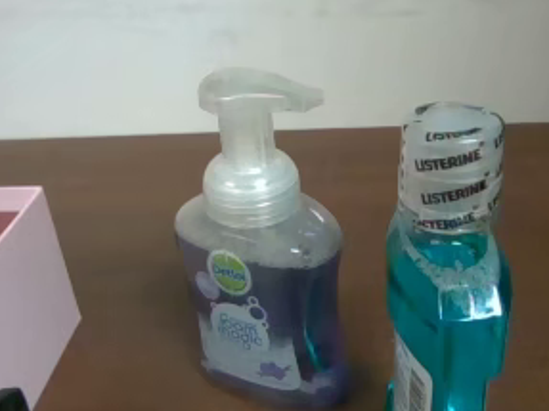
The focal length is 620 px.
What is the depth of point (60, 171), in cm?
56.0
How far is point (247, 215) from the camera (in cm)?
26.1
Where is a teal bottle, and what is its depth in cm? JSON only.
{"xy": [448, 274], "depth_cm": 19.0}
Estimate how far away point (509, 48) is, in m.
0.58
